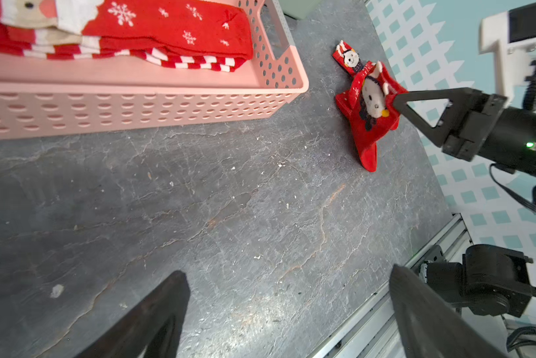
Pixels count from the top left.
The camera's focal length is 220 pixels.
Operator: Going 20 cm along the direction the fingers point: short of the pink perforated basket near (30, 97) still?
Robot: no
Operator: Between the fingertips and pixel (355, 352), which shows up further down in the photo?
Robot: pixel (355, 352)
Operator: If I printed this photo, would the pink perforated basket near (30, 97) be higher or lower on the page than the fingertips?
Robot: higher
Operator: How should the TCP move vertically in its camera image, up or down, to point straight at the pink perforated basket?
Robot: up
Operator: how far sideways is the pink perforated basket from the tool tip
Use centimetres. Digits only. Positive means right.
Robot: -16.1
